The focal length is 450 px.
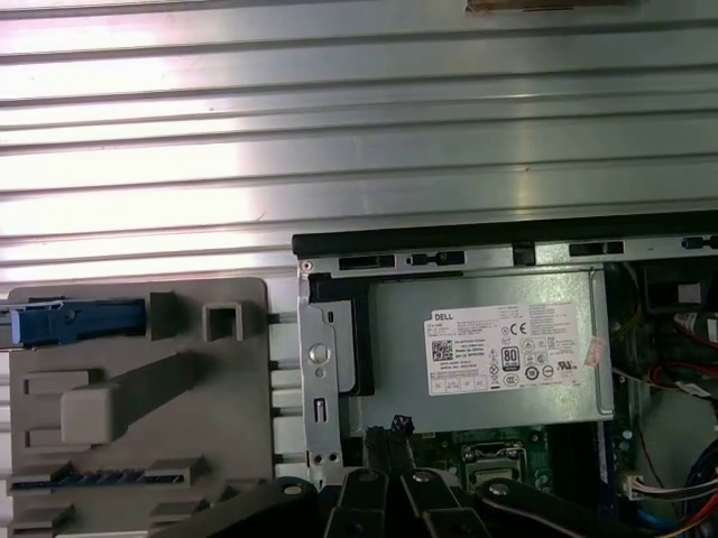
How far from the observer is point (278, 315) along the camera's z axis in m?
0.38

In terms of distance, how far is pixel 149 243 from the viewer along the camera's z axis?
0.38 meters

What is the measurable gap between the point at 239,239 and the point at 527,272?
0.25m

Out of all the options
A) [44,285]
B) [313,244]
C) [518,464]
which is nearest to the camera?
[313,244]

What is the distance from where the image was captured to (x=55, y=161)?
381 millimetres

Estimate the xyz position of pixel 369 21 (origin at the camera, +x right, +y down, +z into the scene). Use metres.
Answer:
(0.009, -0.219, 0.382)

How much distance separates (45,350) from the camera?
1.200ft

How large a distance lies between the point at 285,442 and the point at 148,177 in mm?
255

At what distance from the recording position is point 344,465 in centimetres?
21.1

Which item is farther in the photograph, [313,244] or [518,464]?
[518,464]

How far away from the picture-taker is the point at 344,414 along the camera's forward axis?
0.714ft

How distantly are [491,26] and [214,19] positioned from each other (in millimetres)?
241

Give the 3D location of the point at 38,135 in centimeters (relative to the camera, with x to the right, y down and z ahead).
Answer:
(-27.9, -12.1, 38.2)

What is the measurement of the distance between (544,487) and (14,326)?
1.243 feet

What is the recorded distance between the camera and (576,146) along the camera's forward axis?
383 millimetres

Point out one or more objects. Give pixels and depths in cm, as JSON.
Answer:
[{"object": "holder", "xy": [136, 415], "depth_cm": 26.6}, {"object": "grey box", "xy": [494, 348], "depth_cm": 22.1}]

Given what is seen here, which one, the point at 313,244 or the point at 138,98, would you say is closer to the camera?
the point at 313,244

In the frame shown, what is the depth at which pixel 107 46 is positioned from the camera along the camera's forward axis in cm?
38.2
